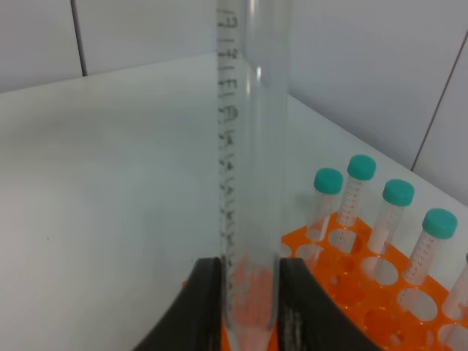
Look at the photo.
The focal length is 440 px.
The estimated width of the test tube seen at x=329, y=179 is 1.7 centimetres.
Measured from the camera, the cap seen at x=439, y=223 is 30.5 centimetres away.
